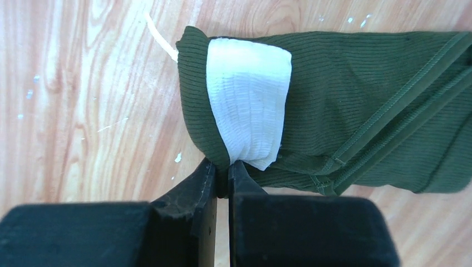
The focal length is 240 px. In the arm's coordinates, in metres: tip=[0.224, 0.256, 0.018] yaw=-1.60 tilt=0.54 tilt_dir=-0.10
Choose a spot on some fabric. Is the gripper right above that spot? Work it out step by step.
Fabric: pixel (248, 65)
Spot straight below the gripper: (224, 160)
Error right in the picture ≈ 0.012 m
Error up in the picture ≈ 0.059 m
Picture right, in the arm's axes = (cos(yaw), sin(yaw)) = (cos(-1.60), sin(-1.60)) = (-0.029, -1.000)
Picture up, in the arm's axes = (-sin(yaw), cos(yaw)) = (1.000, -0.029)
Move = error right · picture right + error up · picture up = 0.012 · (-0.029, -1.000) + 0.059 · (1.000, -0.029) = (0.059, -0.014) m
Goal = tip + move = (0.224, 0.256) + (0.059, -0.014) = (0.283, 0.242) m
Length of the move = √(0.059² + (-0.014)²) = 0.061 m
Lined up (within 0.02 m)? 0.061 ≥ 0.02, so no
